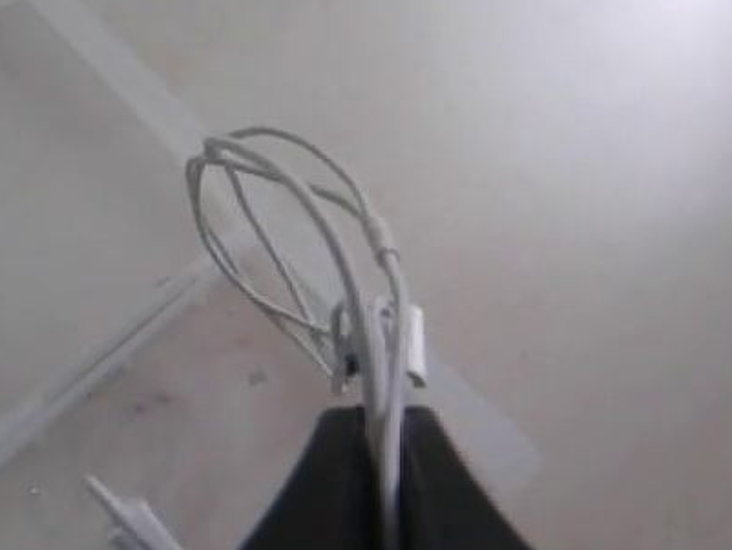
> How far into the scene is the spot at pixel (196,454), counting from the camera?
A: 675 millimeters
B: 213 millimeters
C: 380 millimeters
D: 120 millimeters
B
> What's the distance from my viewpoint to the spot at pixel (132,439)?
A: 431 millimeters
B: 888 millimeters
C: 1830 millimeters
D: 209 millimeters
D
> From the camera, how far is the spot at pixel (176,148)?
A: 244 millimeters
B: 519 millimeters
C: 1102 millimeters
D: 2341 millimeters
A
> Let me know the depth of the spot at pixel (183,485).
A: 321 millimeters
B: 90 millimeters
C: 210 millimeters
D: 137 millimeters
C
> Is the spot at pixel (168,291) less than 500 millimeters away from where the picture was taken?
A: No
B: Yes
B
